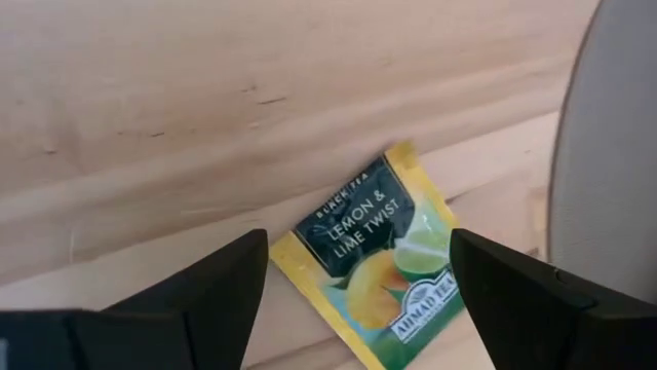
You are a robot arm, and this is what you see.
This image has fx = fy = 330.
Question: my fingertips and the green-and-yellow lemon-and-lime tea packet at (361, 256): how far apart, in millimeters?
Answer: 16 mm

